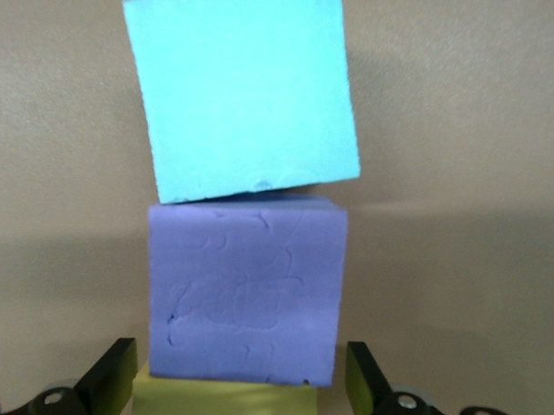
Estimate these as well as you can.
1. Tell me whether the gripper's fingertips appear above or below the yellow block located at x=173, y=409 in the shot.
above
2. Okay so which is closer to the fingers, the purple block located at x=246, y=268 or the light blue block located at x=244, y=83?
purple block
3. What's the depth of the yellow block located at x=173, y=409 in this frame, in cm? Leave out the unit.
11.8
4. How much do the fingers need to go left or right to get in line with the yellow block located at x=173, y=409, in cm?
2.0 to the left
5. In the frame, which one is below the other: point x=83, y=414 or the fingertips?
point x=83, y=414
